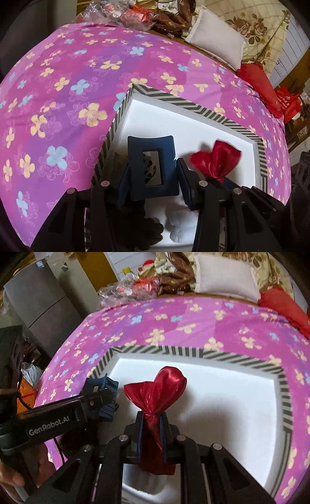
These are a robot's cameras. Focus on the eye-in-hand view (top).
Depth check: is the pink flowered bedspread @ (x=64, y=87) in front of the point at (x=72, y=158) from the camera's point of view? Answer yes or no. no
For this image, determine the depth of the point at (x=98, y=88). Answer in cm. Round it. Depth: 19 centimeters.
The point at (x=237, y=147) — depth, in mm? The point at (x=237, y=147) sits about 218 millimeters away.
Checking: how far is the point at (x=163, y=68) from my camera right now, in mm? It's roughly 271 millimeters from the lens.
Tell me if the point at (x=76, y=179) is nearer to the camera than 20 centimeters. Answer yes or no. yes
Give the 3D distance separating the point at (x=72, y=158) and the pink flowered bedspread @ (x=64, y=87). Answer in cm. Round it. Roughly 15 centimeters in a straight line.
